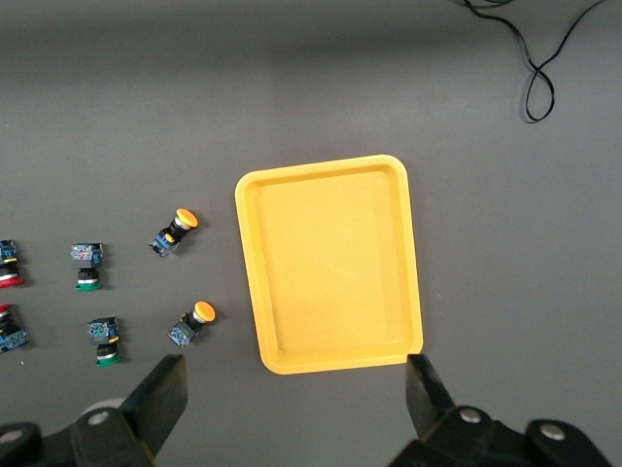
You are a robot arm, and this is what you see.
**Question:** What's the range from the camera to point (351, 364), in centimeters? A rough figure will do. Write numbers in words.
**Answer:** sixty-one centimetres

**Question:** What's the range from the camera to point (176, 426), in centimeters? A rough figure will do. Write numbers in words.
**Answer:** sixty-eight centimetres

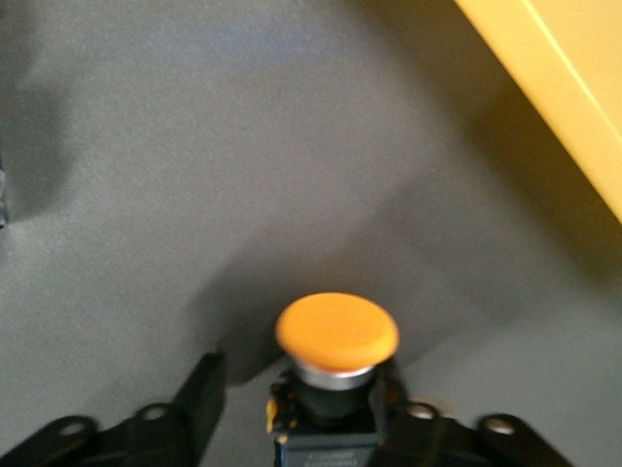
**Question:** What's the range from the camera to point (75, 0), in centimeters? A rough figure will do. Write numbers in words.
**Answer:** twelve centimetres

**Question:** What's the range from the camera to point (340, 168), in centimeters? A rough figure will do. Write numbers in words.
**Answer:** fourteen centimetres

